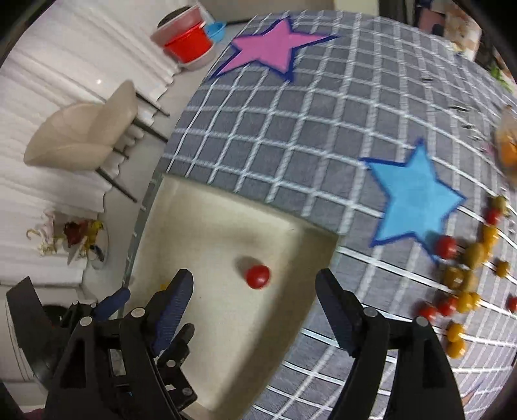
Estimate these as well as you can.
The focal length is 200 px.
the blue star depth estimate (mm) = 144
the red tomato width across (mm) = 24
